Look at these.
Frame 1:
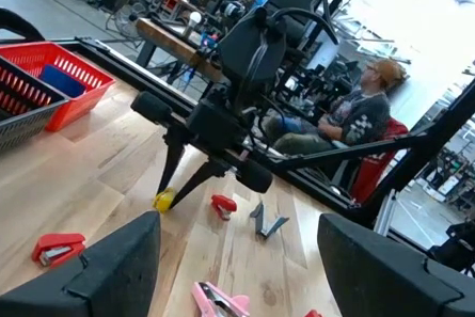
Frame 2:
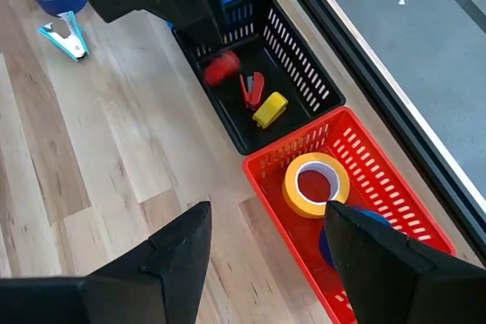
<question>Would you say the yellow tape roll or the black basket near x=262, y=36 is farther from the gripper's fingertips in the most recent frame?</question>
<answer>the black basket</answer>
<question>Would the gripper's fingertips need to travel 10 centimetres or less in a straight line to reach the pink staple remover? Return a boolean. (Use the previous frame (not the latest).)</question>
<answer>false</answer>
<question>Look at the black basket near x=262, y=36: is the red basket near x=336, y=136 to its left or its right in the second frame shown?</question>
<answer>right</answer>
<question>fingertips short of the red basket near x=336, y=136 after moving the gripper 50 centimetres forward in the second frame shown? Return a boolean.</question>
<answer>false</answer>
